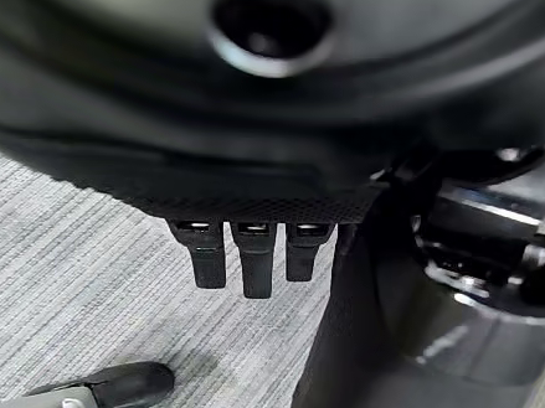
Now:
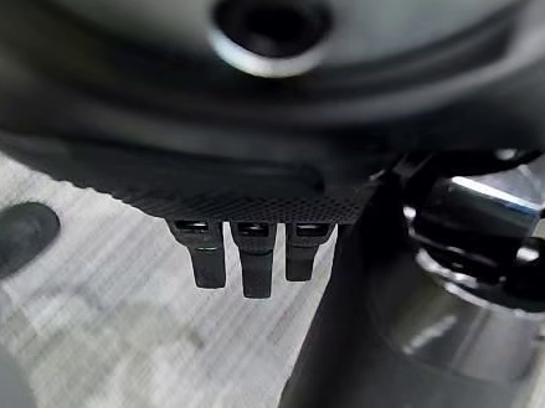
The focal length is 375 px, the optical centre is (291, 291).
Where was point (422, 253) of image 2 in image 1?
moved
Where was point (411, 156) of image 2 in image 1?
on the gripper
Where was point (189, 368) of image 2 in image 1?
hidden
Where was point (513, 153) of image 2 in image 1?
on the gripper
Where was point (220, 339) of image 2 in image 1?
hidden
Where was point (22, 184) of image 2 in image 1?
hidden
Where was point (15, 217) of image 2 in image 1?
hidden
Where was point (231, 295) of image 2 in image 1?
hidden
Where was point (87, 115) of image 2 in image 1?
on the gripper
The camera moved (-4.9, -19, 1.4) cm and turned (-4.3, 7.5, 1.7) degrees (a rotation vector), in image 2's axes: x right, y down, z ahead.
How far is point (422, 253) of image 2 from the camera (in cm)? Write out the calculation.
Match in image 1: it moved, so can't triangulate
Depth ≈ 6.5 cm
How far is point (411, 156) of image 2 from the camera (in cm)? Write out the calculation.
Match in image 1: it moves with the camera, so can't triangulate
Depth ≈ 6.2 cm
